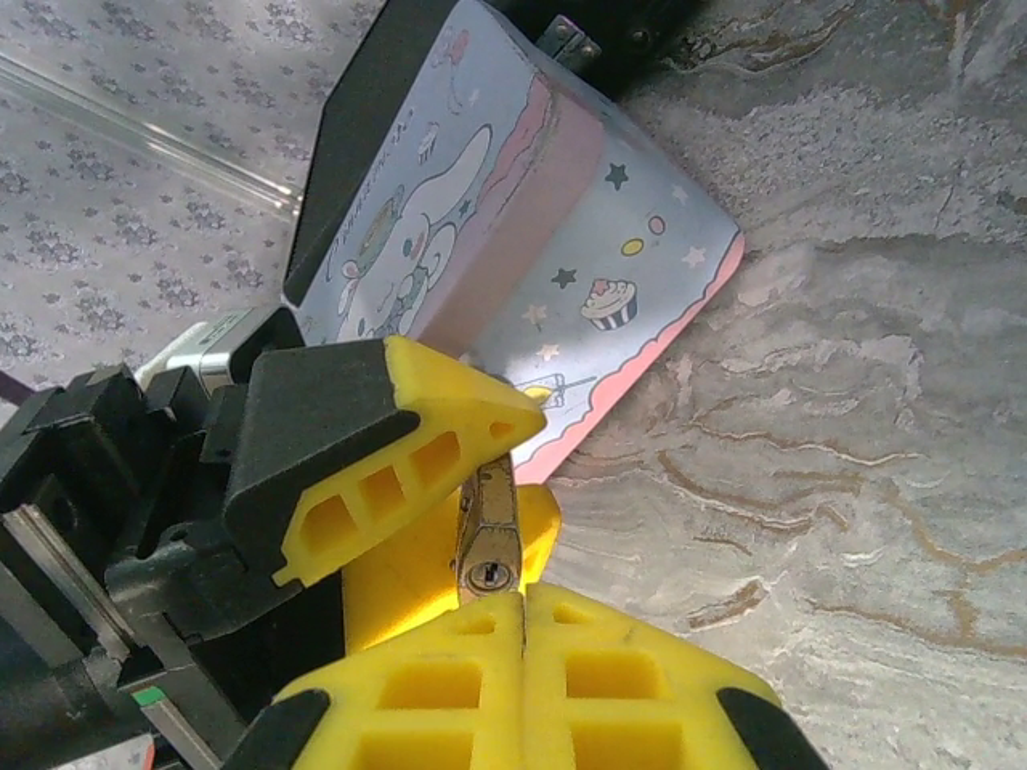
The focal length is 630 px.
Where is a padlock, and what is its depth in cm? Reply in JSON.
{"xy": [488, 554], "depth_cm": 12.3}
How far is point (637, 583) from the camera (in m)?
0.184
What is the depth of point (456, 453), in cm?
12.9
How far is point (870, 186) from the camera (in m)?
0.163
